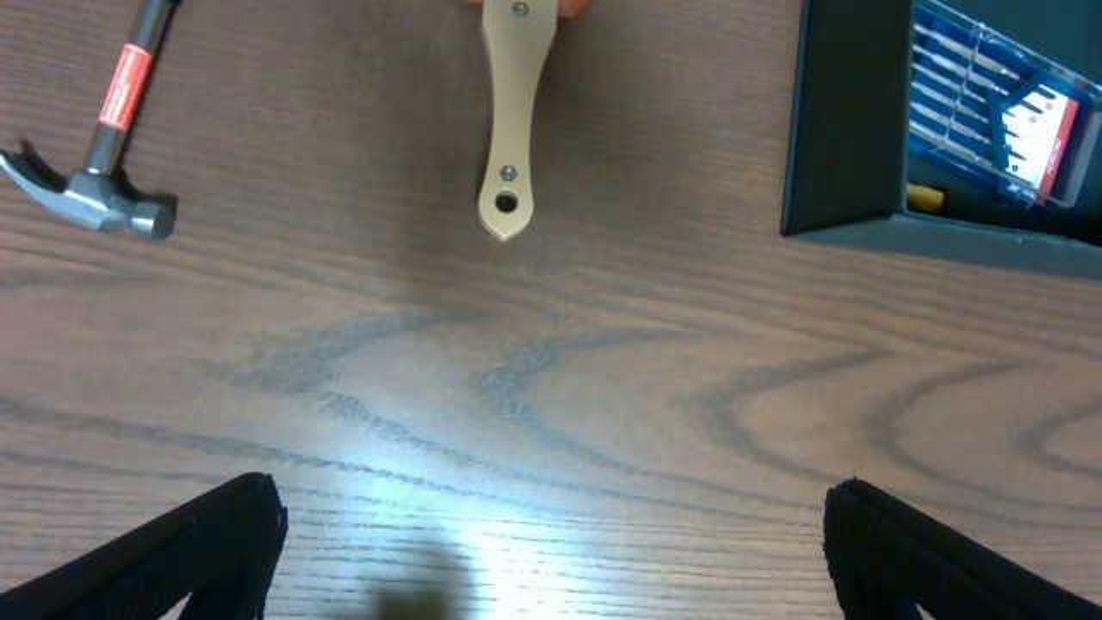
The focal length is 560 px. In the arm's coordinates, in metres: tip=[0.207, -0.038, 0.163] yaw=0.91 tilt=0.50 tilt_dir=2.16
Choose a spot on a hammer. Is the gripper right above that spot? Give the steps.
Hammer: at (93, 205)
Spot straight below the gripper: (490, 387)
Offset right in the image ≈ -0.165 m
Offset up in the image ≈ 0.077 m
Image right, in the arm's axes = (cos(yaw), sin(yaw)) = (cos(0.91), sin(0.91)) = (0.614, 0.790)
Image up, in the arm's axes = (-sin(yaw), cos(yaw)) = (-0.790, 0.614)
Move = offset right × image right + offset up × image up = -0.165 × (0.614, 0.790) + 0.077 × (-0.790, 0.614) = (-0.162, -0.083) m
Goal = tip + move = (0.207, -0.038) + (-0.162, -0.083) = (0.045, -0.121) m
Length of the move = √((-0.162)² + (-0.083)²) = 0.182 m
Lined up (within 0.02 m)? 0.182 ≥ 0.02, so no
